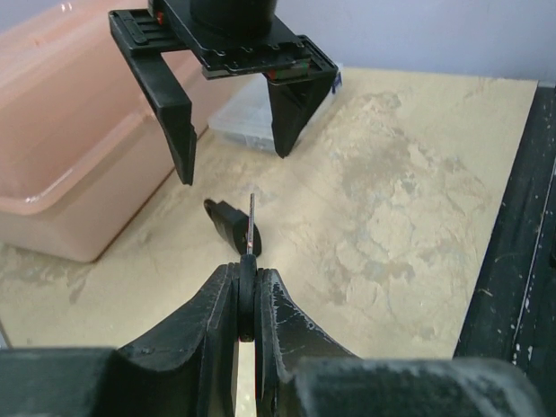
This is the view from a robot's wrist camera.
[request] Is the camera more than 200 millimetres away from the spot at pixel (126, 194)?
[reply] Yes.
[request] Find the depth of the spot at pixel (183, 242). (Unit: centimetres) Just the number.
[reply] 45.4
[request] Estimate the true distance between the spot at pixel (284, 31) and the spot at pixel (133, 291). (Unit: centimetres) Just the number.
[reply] 30.3
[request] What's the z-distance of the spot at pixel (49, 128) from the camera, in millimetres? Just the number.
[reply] 371
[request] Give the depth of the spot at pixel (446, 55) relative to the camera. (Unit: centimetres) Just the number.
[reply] 64.3
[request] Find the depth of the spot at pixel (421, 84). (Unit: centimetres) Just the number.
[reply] 60.9
